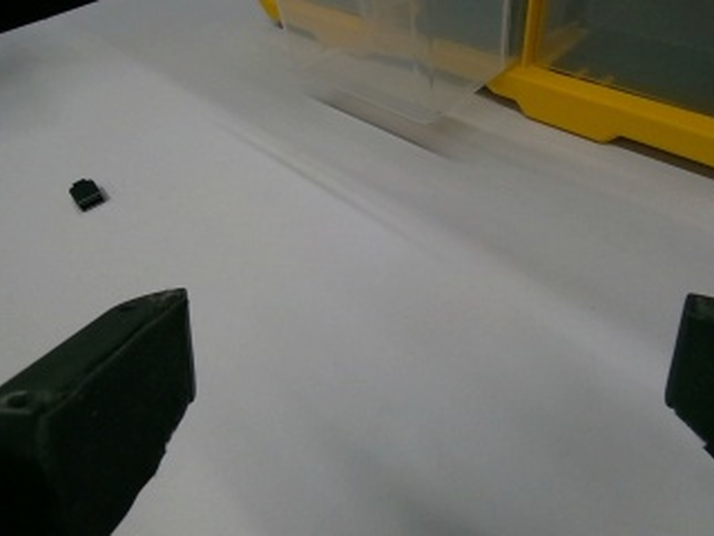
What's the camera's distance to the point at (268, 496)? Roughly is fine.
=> Roughly 16 cm.
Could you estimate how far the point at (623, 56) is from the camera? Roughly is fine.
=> 24 cm.
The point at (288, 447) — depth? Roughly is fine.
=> Depth: 17 cm.
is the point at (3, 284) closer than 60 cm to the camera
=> Yes.
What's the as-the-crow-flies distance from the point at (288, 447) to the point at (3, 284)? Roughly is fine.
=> Roughly 18 cm in a straight line.
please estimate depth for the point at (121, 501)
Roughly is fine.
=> I'd estimate 7 cm.
